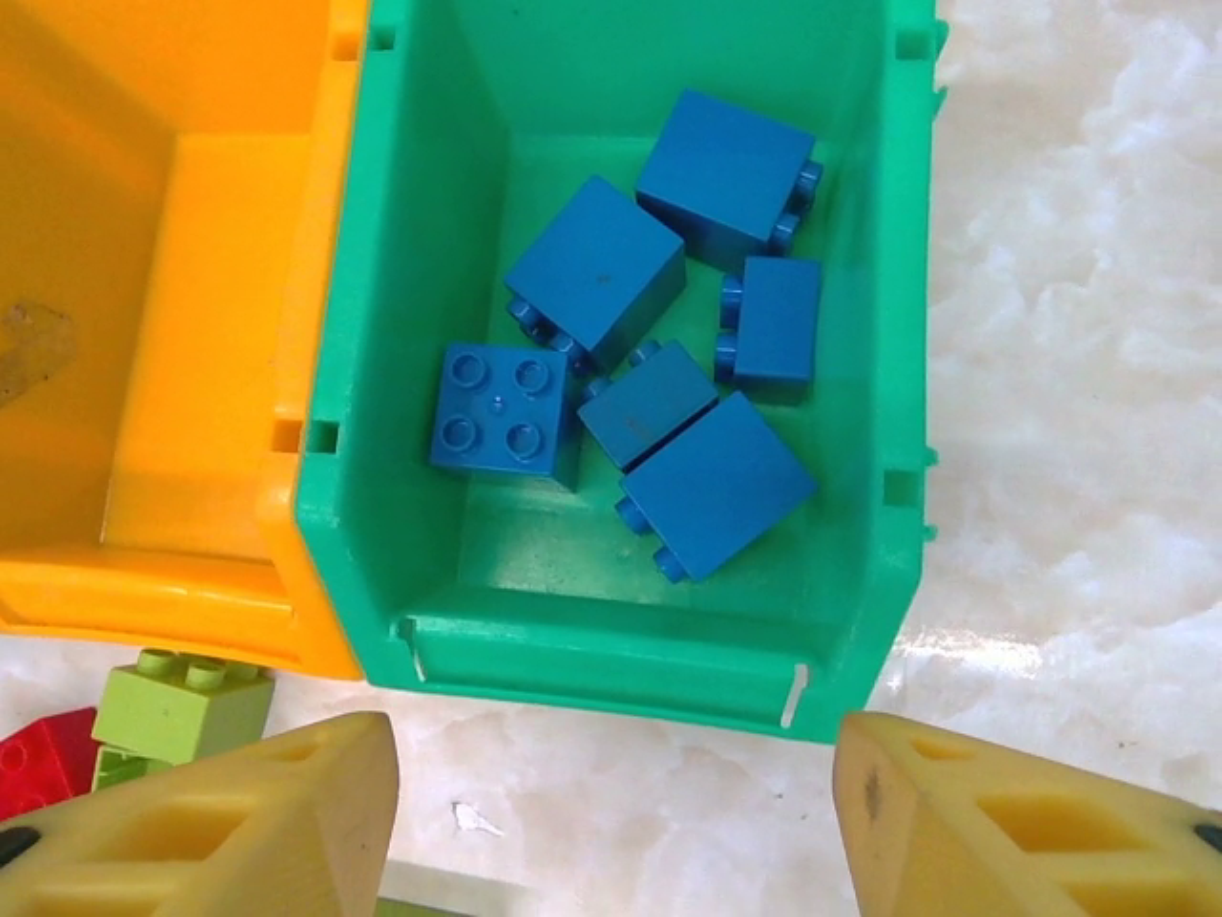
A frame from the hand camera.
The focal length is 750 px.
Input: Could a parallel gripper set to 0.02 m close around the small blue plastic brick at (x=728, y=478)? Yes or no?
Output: No
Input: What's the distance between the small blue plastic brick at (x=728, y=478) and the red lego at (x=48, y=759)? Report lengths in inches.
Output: 8 in
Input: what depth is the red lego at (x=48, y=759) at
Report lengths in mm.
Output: 217 mm
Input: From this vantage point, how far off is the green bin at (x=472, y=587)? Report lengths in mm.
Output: 218 mm
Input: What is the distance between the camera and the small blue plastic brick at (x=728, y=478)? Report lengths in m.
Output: 0.18 m
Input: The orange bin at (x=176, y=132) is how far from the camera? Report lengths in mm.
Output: 255 mm
